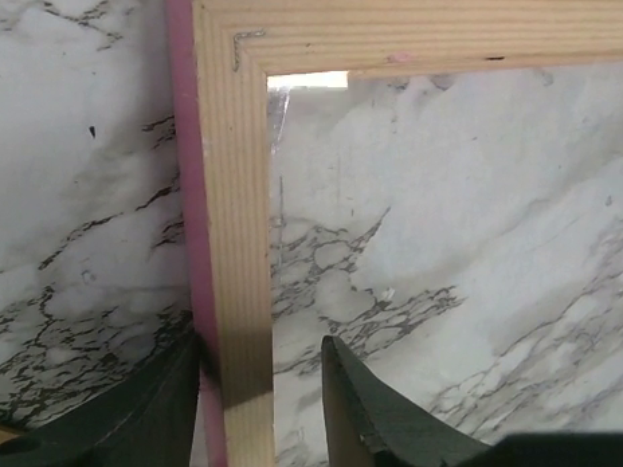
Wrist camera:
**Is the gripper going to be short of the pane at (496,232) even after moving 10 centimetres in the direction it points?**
no

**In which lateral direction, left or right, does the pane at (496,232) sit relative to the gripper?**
right

